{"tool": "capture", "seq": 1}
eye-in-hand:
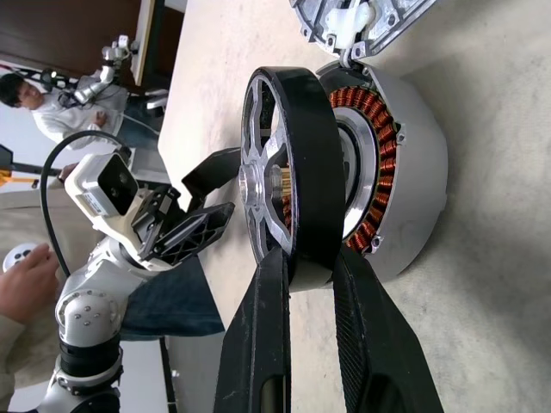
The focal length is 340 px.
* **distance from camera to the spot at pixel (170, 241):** 255 millimeters
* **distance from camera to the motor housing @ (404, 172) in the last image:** 115 millimeters
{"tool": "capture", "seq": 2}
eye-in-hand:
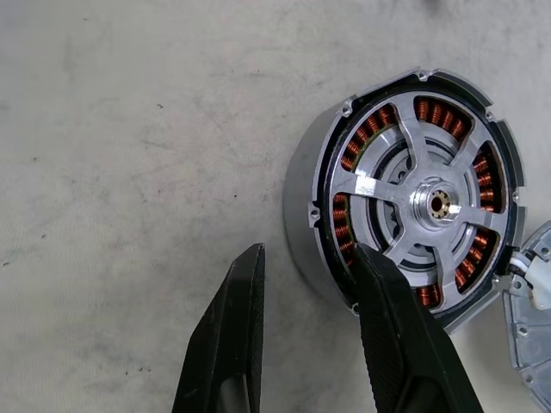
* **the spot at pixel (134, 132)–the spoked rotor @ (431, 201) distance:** 102 millimeters
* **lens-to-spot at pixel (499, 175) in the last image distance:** 128 millimeters
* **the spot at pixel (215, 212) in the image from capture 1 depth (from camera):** 239 millimeters
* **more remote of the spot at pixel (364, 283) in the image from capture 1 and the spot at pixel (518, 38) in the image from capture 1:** the spot at pixel (518, 38) in the image from capture 1
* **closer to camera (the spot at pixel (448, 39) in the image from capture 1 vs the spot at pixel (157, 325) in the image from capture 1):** the spot at pixel (448, 39) in the image from capture 1
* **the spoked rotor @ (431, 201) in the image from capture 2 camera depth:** 117 millimeters
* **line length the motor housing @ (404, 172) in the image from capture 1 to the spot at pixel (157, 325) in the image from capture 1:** 889 millimeters
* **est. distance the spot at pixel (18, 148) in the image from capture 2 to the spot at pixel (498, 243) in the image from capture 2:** 164 millimeters
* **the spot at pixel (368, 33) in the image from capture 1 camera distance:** 121 millimeters
